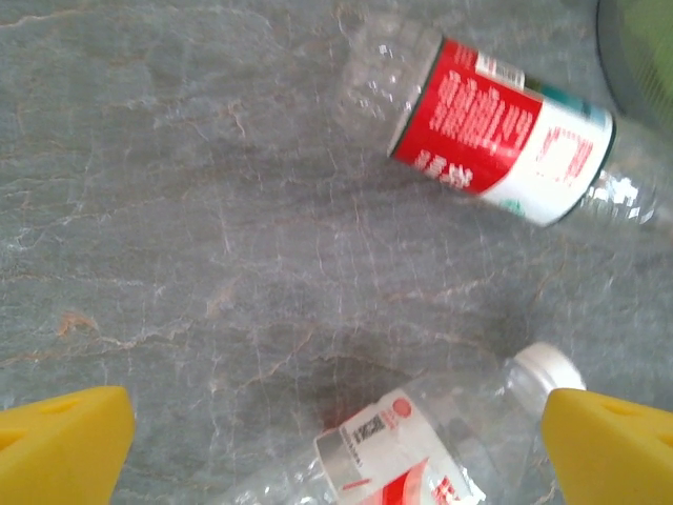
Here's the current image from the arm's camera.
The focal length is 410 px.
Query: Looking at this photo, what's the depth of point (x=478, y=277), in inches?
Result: ~9.3in
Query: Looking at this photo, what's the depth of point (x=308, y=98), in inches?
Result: ~9.5in
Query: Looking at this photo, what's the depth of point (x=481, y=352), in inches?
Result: ~9.1in
